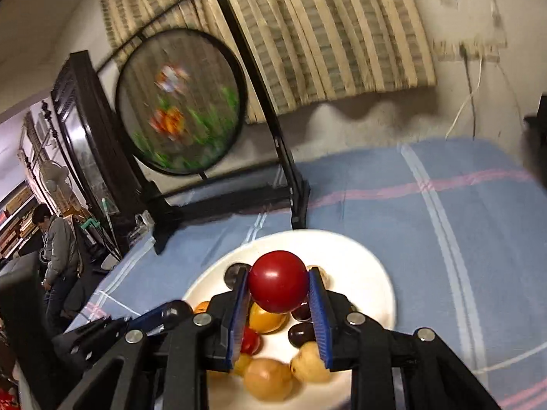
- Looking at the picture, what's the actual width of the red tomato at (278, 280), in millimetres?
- 30 mm
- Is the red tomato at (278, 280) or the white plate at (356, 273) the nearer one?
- The red tomato is the nearer one.
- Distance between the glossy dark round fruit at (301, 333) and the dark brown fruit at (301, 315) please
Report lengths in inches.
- Around 1.1 in.
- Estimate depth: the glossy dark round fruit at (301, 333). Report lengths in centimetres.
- Roughly 20.0 cm from the viewpoint.
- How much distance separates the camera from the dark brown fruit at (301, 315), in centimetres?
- Somewhere near 22.6 cm.
